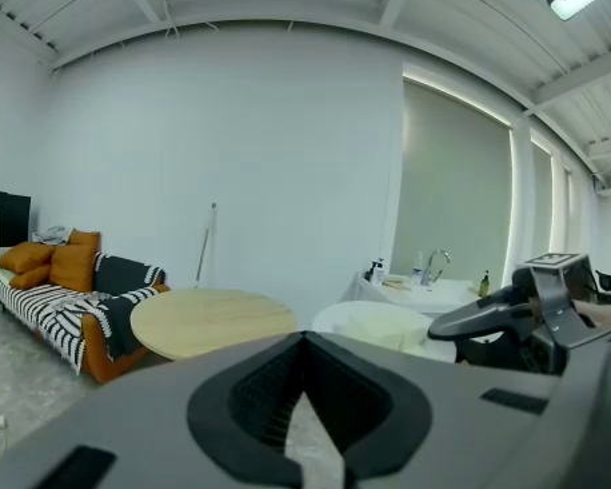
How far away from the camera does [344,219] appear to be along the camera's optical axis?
127.9 cm

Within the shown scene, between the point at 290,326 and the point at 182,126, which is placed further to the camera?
the point at 182,126

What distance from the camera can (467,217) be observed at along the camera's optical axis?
136.8cm

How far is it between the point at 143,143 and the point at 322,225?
146.6 centimetres

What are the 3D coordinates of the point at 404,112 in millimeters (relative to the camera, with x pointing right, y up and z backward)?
(761, 997, -1272)

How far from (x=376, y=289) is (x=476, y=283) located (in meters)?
1.16

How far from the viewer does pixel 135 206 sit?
1.20 meters

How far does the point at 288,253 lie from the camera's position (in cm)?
128.1

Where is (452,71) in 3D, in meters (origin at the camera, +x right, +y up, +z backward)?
(1.320, 1.523, -1.195)

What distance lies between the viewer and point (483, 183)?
1353 mm

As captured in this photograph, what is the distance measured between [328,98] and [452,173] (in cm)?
111.1

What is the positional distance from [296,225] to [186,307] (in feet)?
2.62

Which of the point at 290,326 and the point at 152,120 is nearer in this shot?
the point at 290,326

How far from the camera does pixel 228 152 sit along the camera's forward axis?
3.958ft

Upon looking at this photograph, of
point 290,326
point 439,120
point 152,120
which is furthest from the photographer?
point 439,120

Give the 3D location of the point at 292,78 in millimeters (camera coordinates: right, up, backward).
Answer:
(-89, 1177, -1172)

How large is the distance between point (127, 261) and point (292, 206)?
4.206 ft

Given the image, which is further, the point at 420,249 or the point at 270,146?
the point at 420,249

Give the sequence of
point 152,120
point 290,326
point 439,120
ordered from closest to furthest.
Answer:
point 290,326, point 152,120, point 439,120

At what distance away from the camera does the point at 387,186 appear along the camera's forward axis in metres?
1.27

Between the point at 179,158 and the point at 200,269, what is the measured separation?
78.4cm

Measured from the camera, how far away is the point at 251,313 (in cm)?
73.6

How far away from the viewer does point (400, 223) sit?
1.33 m
